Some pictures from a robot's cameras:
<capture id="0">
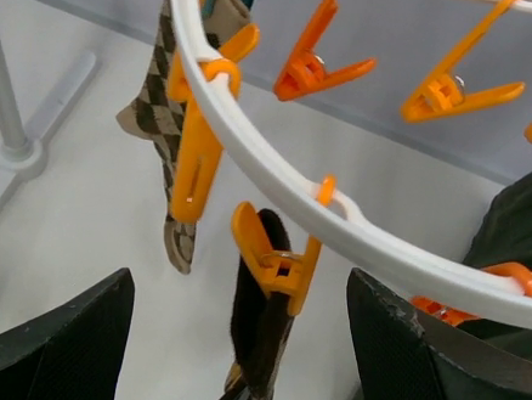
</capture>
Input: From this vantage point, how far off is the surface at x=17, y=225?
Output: Close to 54.0 cm.
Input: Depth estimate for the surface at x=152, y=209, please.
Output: Estimated at 59.3 cm.
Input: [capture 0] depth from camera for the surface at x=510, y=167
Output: 75.6 cm, roughly.
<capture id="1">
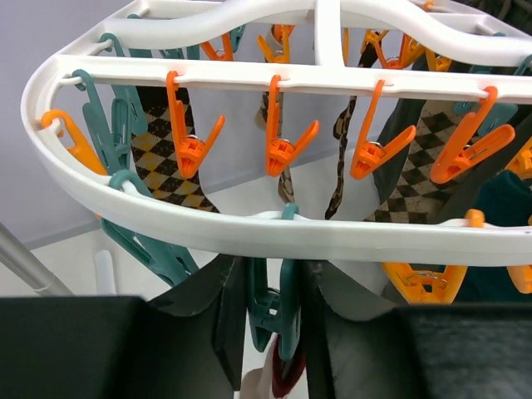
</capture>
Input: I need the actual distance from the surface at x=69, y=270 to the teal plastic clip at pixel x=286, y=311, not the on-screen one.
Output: Looks like 64.2 cm.
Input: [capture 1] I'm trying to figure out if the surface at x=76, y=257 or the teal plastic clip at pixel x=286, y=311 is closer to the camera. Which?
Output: The teal plastic clip at pixel x=286, y=311 is nearer the lens.
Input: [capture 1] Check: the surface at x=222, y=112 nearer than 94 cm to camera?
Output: yes
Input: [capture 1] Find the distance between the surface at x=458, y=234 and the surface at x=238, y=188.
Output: They're about 67.1 cm apart.
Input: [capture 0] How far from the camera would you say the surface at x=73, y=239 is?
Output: Maybe 54.9 cm.
